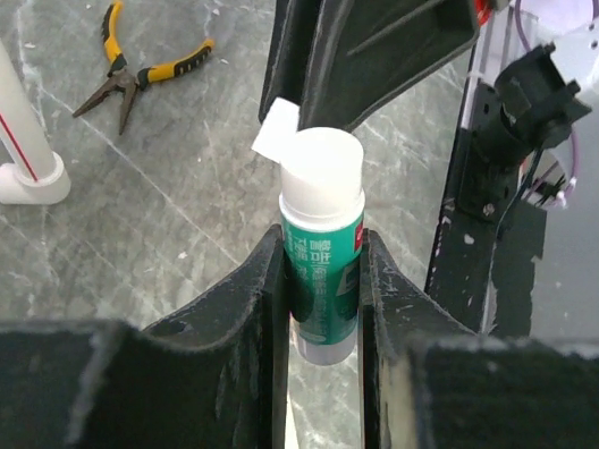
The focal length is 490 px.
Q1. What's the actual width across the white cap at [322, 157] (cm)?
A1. About 1.6 centimetres, judging by the image.

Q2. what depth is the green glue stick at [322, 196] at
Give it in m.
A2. 0.100 metres, roughly.

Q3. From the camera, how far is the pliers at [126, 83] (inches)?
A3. Somewhere near 18.9 inches.

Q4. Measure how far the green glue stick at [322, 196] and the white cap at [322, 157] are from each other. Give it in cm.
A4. My estimate is 0.8 centimetres.

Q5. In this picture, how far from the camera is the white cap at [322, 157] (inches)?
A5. 3.9 inches from the camera.

